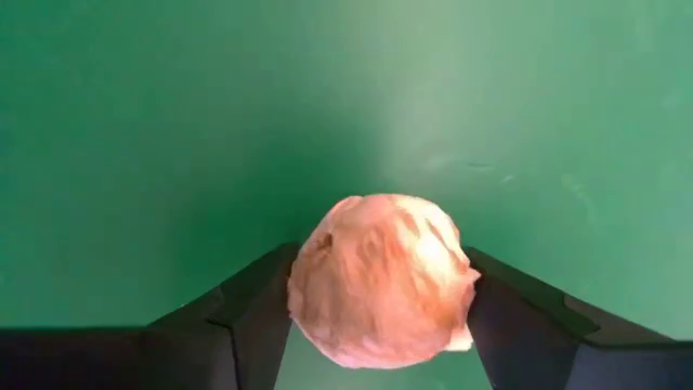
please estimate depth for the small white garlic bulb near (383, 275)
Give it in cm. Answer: 7.9 cm.
